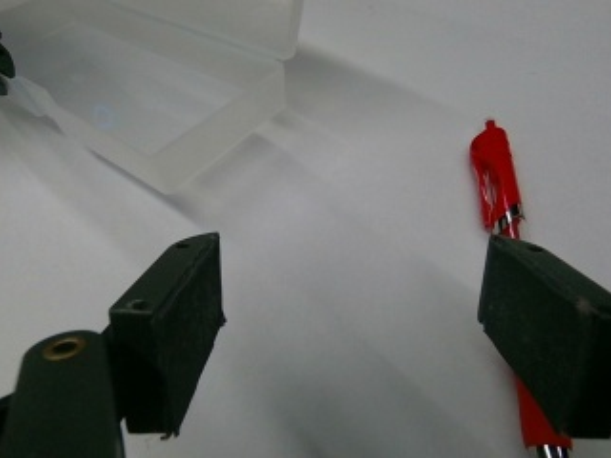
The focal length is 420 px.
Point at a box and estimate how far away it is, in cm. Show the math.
Pixel: (184, 86)
Edge pixels: (20, 97), (283, 97)
Span in pixels = 283 − 20 = 263 px
Real span ≈ 13.1 cm
Distance = focal length × real span / span in pixels = 420 × 13.1 / 263 = 20.9 cm
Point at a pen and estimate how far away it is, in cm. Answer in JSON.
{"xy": [505, 205], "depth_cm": 15.3}
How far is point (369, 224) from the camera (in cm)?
16.2
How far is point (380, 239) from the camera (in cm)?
15.7
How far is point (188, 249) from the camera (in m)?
0.087
